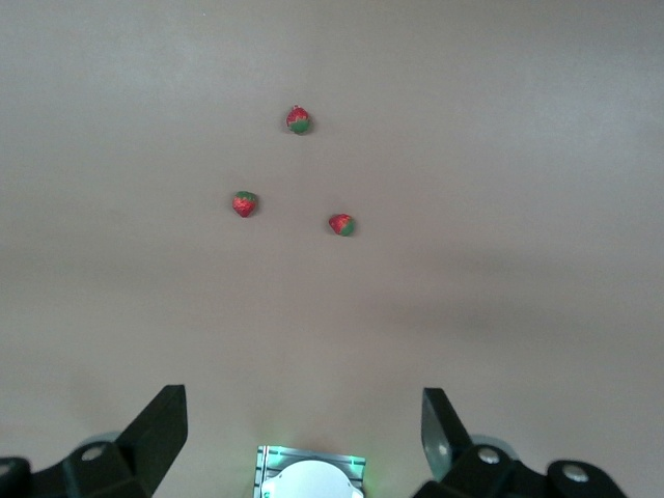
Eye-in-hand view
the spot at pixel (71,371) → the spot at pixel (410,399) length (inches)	23.0
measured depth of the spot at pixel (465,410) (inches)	27.2
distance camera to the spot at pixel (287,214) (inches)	23.7
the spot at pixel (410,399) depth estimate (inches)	27.0
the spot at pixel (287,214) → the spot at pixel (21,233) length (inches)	16.4
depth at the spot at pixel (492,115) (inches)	22.0
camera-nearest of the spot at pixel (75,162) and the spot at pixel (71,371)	spot at pixel (75,162)
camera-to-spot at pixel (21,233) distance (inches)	24.3
